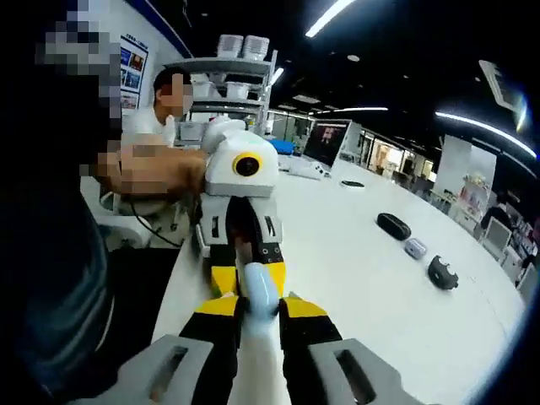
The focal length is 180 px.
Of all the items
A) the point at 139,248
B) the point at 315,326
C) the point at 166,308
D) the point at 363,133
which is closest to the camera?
the point at 315,326

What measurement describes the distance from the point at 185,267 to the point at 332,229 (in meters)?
0.24

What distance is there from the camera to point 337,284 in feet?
0.59

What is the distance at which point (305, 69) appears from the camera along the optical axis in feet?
9.70

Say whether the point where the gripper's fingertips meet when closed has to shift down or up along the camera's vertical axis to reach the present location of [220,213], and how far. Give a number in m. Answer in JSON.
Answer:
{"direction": "up", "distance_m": 0.056}

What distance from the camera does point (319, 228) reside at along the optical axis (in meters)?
0.29

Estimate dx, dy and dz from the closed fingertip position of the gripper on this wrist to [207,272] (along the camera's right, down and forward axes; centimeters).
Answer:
(-7.1, 0.7, 4.7)

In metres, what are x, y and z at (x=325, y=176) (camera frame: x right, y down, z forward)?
(0.245, -0.149, 0.667)

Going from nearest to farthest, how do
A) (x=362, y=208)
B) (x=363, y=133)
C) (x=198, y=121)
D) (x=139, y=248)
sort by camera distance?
1. (x=139, y=248)
2. (x=362, y=208)
3. (x=198, y=121)
4. (x=363, y=133)

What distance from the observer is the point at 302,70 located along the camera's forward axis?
302.3 cm

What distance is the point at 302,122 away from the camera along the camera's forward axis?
546.9 cm

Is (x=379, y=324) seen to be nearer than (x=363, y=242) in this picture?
Yes

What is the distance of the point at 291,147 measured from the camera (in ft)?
3.73

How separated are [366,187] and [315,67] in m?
3.75

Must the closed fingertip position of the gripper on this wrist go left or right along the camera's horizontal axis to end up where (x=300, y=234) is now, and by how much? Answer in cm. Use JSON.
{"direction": "right", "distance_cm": 4.6}

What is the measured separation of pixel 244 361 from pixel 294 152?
1.23 m

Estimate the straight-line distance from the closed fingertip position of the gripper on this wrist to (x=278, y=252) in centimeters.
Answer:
4.1

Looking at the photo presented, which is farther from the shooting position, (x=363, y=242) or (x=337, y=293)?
(x=363, y=242)

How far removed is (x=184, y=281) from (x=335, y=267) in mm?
178

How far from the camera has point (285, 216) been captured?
0.32 metres

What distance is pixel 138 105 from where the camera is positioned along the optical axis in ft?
4.53

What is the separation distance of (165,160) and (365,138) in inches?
246.32

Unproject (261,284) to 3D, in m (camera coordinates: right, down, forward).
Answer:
(-0.002, 0.048, 0.116)

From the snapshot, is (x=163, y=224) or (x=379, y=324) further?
(x=163, y=224)

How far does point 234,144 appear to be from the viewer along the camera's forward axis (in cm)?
14.8

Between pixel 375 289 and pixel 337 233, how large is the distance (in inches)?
5.08

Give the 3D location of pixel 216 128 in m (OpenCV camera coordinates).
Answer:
(-0.047, -0.086, 0.161)
